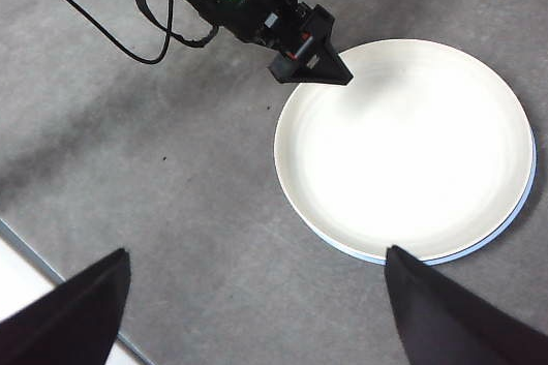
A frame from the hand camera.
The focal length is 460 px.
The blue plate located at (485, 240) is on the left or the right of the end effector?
Right.
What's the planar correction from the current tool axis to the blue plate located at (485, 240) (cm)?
Right: 16.7 centimetres, then down: 11.4 centimetres.
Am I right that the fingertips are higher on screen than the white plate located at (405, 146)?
No.
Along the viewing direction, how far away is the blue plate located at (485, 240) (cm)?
Approximately 34.4 centimetres.
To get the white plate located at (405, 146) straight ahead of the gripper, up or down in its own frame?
Down.
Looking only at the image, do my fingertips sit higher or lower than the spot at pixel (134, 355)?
Higher.
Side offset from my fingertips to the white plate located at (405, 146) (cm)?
Right: 13.1 centimetres.
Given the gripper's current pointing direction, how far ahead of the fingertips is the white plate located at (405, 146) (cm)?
Approximately 28.1 centimetres.
